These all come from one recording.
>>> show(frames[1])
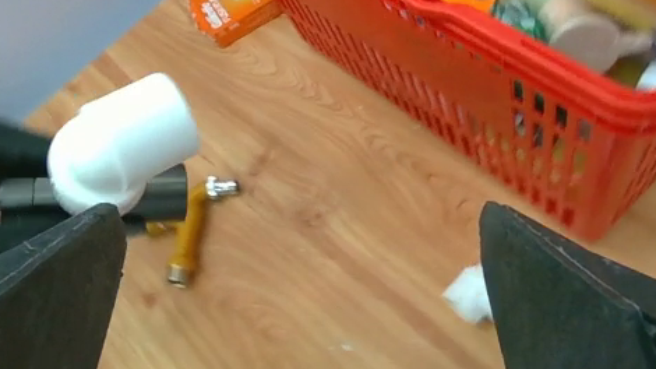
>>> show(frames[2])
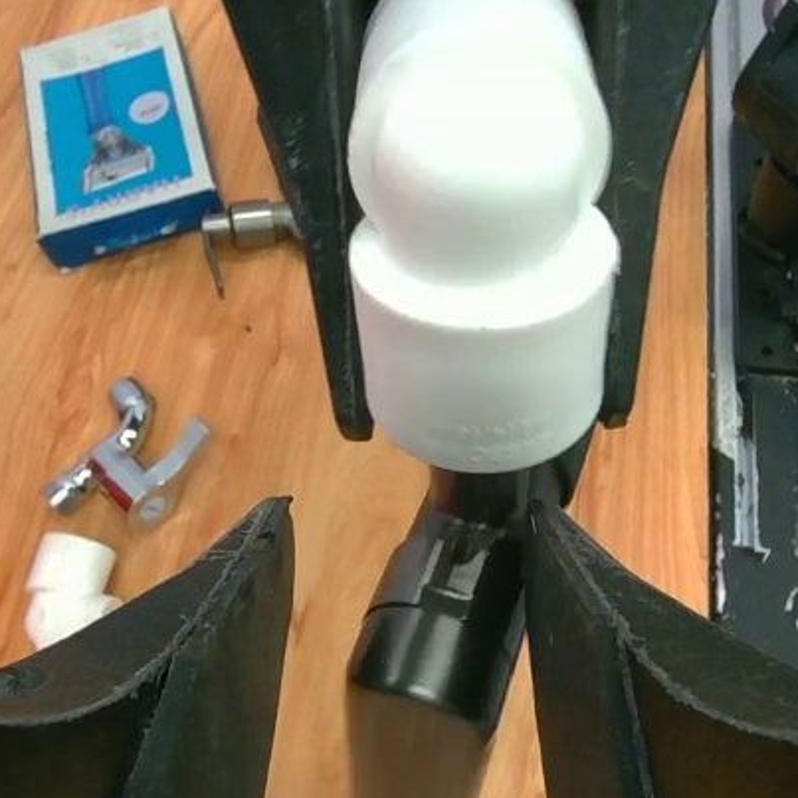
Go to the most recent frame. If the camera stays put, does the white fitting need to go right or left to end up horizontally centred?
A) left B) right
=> B
